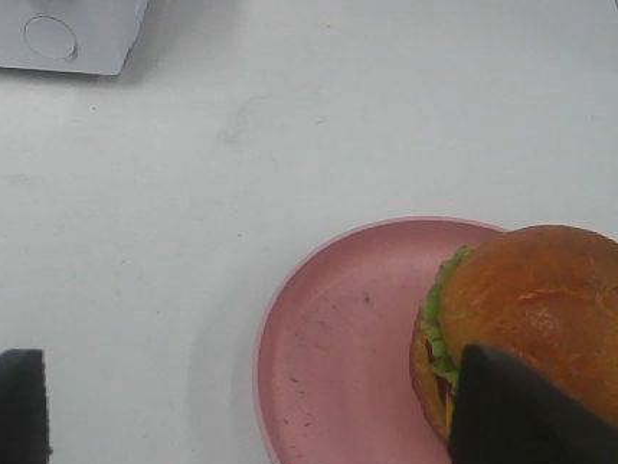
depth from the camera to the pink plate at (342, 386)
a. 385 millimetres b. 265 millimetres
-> a.
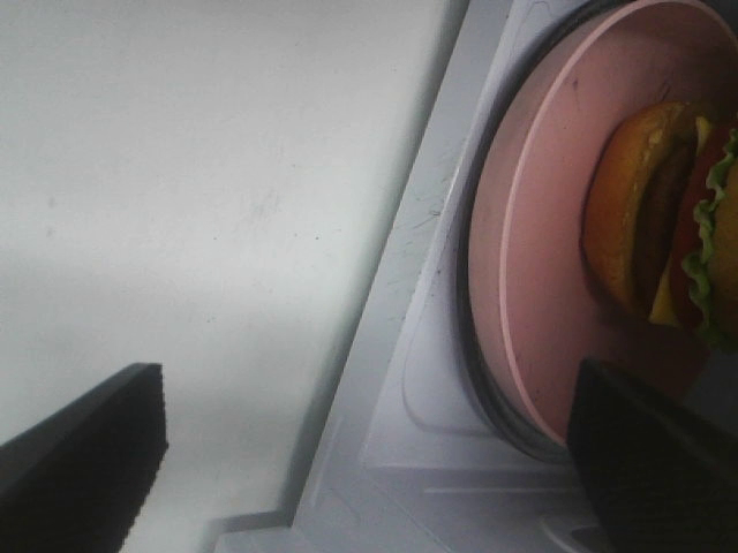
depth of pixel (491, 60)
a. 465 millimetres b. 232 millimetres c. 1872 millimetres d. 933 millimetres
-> b.
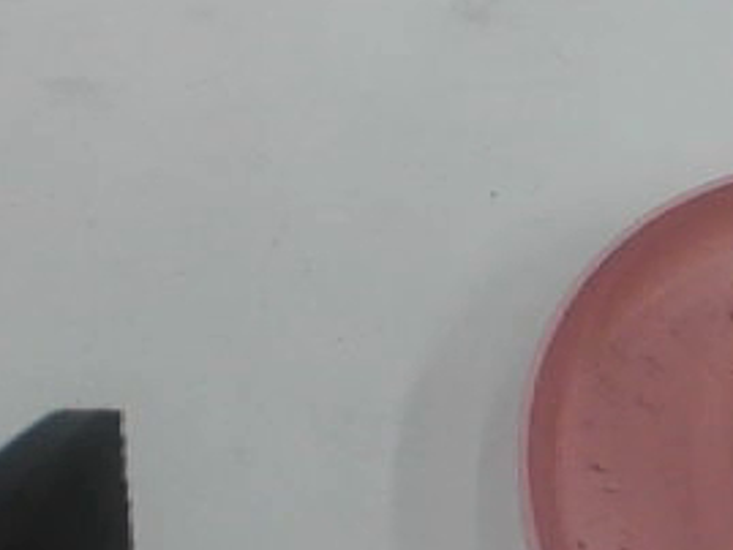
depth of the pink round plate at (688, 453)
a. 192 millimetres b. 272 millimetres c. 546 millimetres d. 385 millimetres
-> d.
